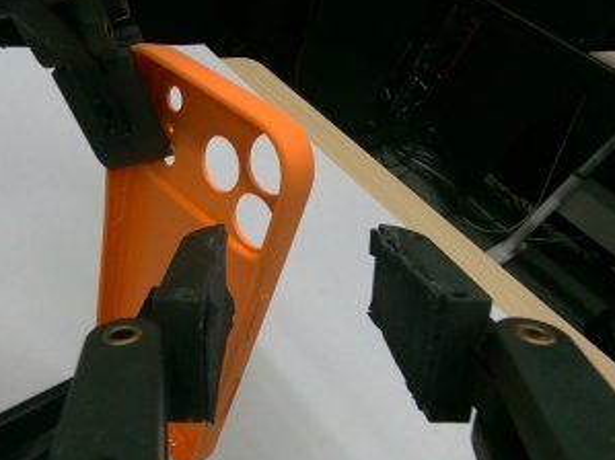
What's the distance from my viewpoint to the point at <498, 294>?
463 millimeters

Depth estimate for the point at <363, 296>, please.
361 millimeters

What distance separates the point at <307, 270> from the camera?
358 millimeters

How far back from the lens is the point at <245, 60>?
636 millimeters

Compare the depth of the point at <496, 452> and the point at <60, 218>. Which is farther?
The point at <60, 218>

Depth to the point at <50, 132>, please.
354 millimeters

